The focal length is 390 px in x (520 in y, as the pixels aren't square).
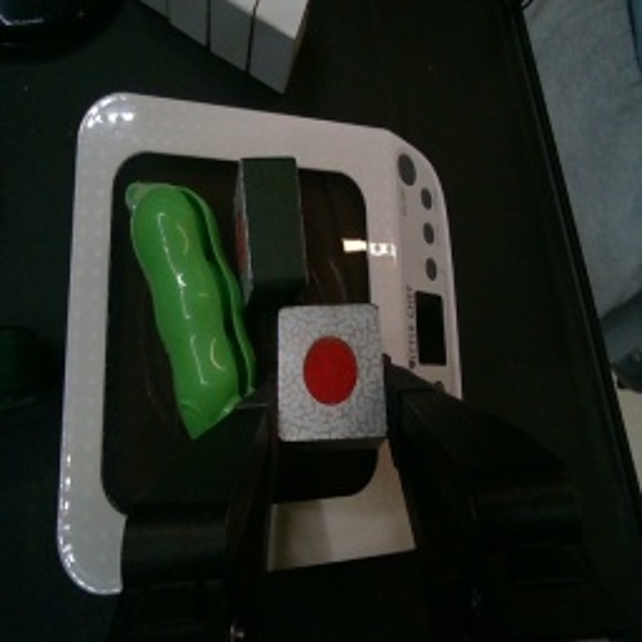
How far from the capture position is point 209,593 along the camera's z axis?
0.07 meters

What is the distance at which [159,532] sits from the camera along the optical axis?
0.07 meters

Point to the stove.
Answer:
(252, 121)

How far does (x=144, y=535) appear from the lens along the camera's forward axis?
0.07m

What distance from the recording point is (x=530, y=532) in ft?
0.23

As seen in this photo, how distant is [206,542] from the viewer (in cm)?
6.9

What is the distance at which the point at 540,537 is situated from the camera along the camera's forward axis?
0.236 ft

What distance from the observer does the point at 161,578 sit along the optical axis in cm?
6.9

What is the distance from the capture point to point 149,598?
6.9 centimetres
